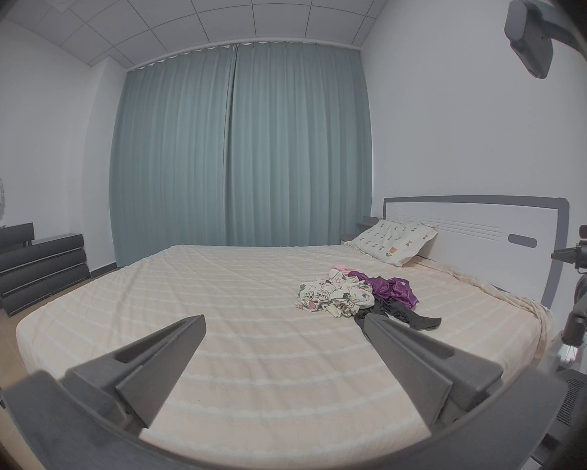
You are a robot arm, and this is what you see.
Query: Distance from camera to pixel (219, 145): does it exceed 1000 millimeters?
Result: yes
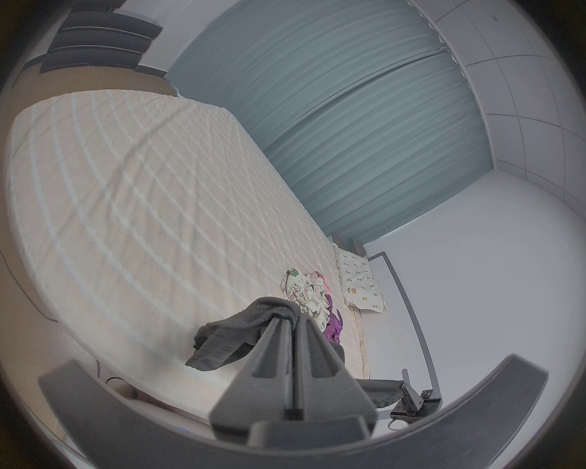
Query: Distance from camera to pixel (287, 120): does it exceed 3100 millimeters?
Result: no
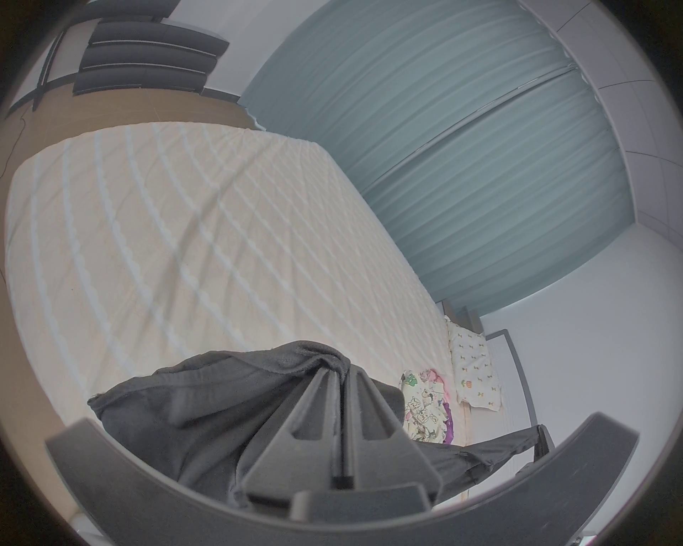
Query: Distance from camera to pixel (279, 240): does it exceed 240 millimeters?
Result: yes
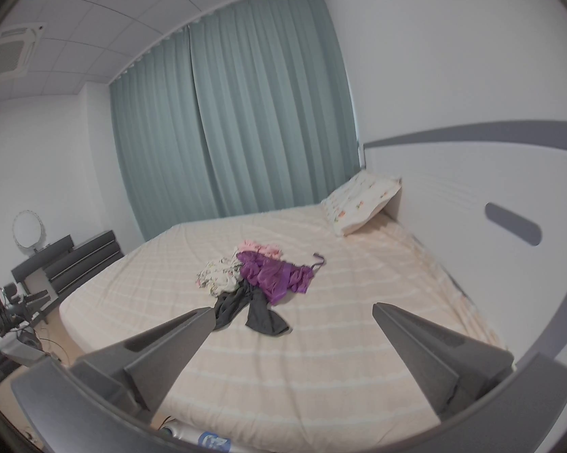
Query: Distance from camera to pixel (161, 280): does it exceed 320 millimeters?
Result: yes
